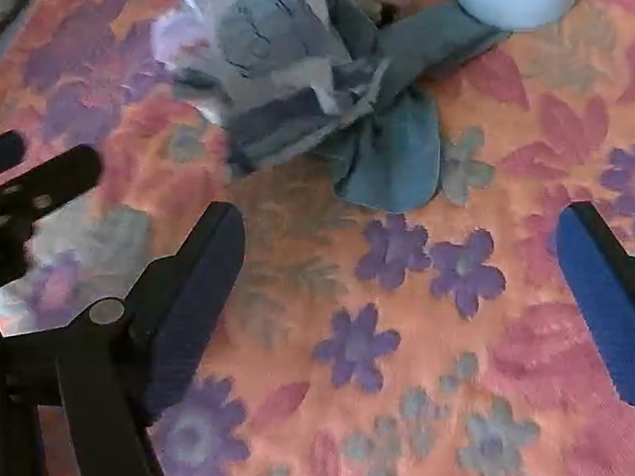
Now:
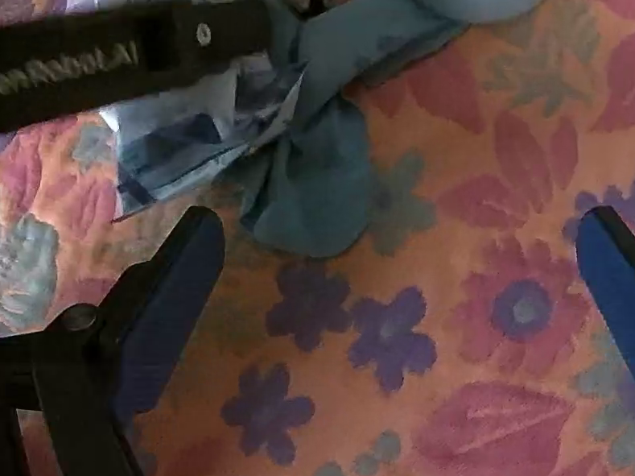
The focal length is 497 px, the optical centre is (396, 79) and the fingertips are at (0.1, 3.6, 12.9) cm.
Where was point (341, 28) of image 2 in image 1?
[409, 35]
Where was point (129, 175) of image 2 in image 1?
[237, 147]
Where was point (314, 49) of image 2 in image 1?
[389, 49]
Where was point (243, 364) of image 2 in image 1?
[334, 309]
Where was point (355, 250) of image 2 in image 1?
[431, 204]
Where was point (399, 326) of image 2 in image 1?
[472, 262]
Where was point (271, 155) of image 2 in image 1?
[357, 133]
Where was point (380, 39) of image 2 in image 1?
[441, 42]
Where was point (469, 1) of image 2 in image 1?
[511, 10]
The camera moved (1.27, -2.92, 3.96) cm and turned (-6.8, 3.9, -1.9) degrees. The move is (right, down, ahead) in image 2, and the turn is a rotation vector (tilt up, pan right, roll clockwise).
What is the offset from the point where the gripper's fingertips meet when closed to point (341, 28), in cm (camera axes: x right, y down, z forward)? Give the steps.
Same point in image 1: (409, 35)
Lens distortion: small
Without the rotation = (409, 35) rotated by (6.8, -3.9, 1.9) degrees = (378, -26)
Parallax in y = -26 - 28 = -54 px
Pixels from centre = -26 - 79 = -105 px
Depth = (focal length * move down - pixels from centre * move ahead) / parallax = (497 * (-2.92) - (-105) * 3.96) / (-54) = (-1451.24 - (-415.8)) / (-54) = -1035.44 / (-54) = 19.2 cm
Right of the camera = (x - centre x) * depth / focal length = (341 - 396) * 19.2 / 497 = -2.1 cm
Down from the camera = (y - centre y) * depth / focal length = (28 - 79) * 19.2 / 497 = -2.0 cm
From the fingertips = (right, down, depth) - fingertips = (-2.1, -2.0, 19.2) - (0.1, 3.6, 12.9) = (-2.2, -5.6, 6.3) cm
If I closed now, would that point be between the fingertips? no
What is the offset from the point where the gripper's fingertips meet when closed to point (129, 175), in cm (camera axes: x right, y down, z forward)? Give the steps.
Same point in image 1: (237, 147)
Lens distortion: too large to triangulate
Estimated depth ~ 14.4 cm
Right of the camera ~ -8.8 cm
Down from the camera ~ 3.1 cm
From the fingertips = (right, down, depth) - fingertips = (-8.8, 3.1, 14.4) - (0.1, 3.6, 12.9) = (-8.9, -0.5, 1.5) cm
If I closed now, would that point be between the fingertips? no
